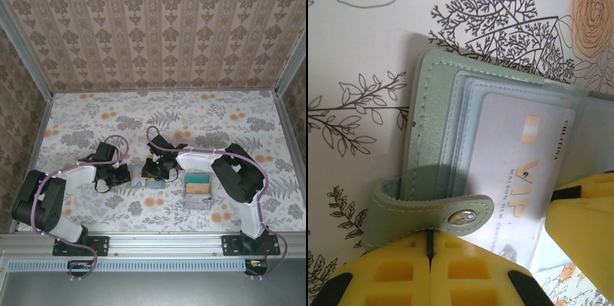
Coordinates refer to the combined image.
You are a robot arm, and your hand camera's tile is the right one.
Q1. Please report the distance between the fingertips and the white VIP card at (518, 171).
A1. The white VIP card at (518, 171) is 4.6cm away.

